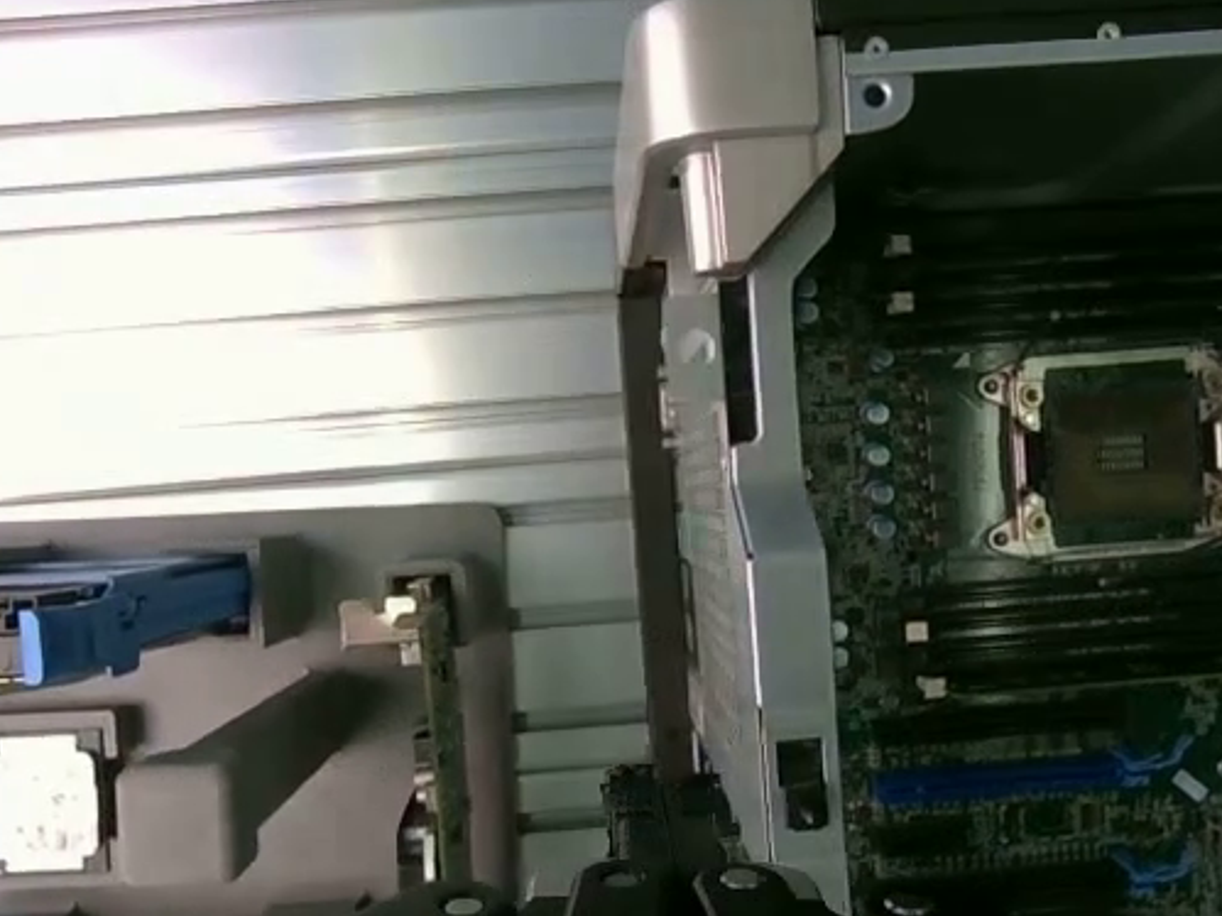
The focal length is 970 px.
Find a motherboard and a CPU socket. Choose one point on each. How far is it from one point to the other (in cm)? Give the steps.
Motherboard: pixel (1095, 424), depth: about 35.3 cm
CPU socket: pixel (1117, 466), depth: about 35.3 cm
Difference across the image: about 1.7 cm
Depth difference = 35.3 - 35.3 = 0.0 cm
Distance = sqrt(difference across the image^2 + depth difference^2) = sqrt(1.7^2 + 0.0^2) = 1.7 cm
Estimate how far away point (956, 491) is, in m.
0.352
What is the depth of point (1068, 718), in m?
0.356
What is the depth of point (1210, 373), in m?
0.351
